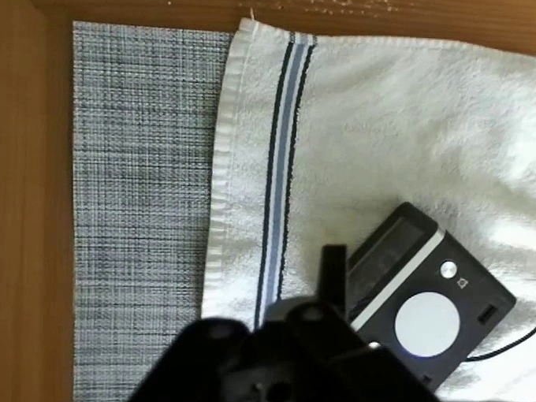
- What's the grasp width for the big round button seen at (429, 314)? (in centimeters) Roughly is fine. Just the number.
= 4
